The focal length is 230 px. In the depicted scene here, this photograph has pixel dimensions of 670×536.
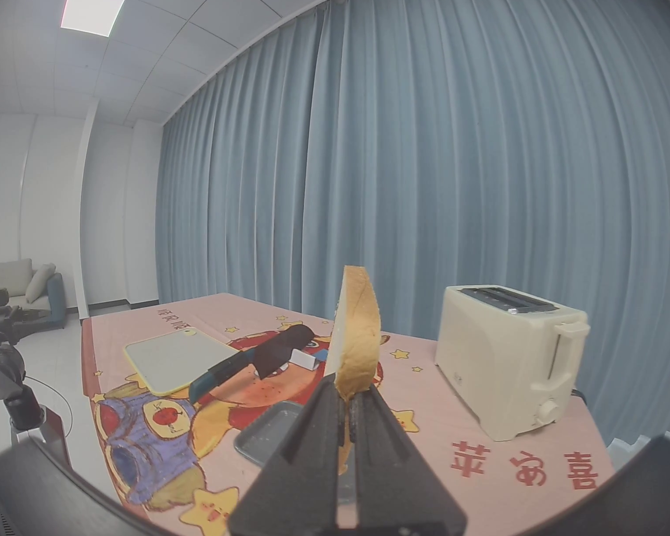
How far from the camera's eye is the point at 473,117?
0.691 metres

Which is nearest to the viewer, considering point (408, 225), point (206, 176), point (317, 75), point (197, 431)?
point (197, 431)

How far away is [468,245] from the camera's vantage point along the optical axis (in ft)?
2.568

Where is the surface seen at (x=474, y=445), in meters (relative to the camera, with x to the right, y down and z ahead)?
(0.161, 0.212, 0.198)

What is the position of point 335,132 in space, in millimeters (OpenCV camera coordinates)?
(-2, -719, 1094)

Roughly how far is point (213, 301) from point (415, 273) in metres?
0.810

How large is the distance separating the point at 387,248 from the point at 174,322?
0.852 m

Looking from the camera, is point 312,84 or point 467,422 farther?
point 312,84

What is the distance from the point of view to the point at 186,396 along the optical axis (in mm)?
288

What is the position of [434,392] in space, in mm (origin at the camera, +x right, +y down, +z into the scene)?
(153, 197, 312)

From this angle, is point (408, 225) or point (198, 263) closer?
point (408, 225)

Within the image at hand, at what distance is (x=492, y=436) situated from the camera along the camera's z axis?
0.654ft

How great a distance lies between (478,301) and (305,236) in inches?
40.83

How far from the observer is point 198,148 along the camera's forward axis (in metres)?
1.951

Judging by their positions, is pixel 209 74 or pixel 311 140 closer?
pixel 311 140

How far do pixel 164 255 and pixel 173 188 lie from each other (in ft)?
2.938

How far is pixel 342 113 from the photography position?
1.007 metres

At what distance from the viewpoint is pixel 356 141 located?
1028 millimetres

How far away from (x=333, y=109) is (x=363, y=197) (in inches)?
21.54

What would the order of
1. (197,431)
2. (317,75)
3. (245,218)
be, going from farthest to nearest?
(245,218) > (317,75) > (197,431)

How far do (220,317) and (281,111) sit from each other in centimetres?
128.1

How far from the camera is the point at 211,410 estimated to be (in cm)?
27.0

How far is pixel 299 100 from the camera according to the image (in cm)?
117.6
